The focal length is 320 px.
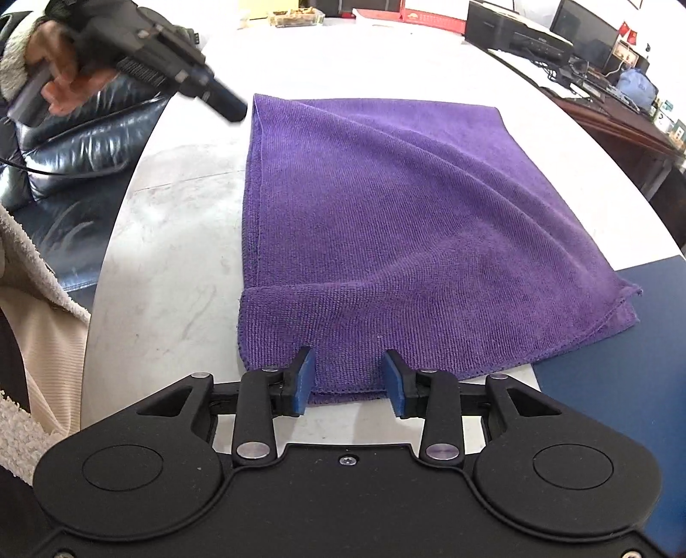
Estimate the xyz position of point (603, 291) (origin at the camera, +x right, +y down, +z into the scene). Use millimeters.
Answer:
(220, 6, 213)

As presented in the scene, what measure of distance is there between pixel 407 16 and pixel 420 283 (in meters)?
0.768

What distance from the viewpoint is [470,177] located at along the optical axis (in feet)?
0.844

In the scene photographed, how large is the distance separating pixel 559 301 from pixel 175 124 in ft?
1.424

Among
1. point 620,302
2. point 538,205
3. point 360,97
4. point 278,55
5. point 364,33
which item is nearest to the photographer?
point 620,302

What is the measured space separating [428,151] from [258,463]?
29.9cm

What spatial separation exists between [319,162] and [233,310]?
15.3 centimetres

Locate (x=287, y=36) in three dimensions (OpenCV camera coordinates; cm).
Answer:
(-13.0, -53.4, 53.5)

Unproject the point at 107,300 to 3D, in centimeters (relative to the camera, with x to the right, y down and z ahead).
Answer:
(-17.6, 1.2, 18.8)

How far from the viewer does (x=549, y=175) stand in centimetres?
30.9

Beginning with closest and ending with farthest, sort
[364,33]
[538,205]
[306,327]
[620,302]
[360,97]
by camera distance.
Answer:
[306,327]
[620,302]
[538,205]
[360,97]
[364,33]

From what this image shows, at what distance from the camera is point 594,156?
0.368 metres

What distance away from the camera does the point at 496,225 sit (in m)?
0.238

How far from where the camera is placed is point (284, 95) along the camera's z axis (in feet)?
1.157

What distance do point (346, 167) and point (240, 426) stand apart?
243 millimetres

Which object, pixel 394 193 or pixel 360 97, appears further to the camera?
pixel 360 97

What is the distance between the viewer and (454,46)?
0.595 metres

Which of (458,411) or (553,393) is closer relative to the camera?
(458,411)

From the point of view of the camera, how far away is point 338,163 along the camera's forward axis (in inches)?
10.63

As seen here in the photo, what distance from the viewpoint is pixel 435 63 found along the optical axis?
0.483m

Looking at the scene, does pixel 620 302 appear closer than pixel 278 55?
Yes

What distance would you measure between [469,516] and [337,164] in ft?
0.891

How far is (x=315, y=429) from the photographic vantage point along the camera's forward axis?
0.522 feet
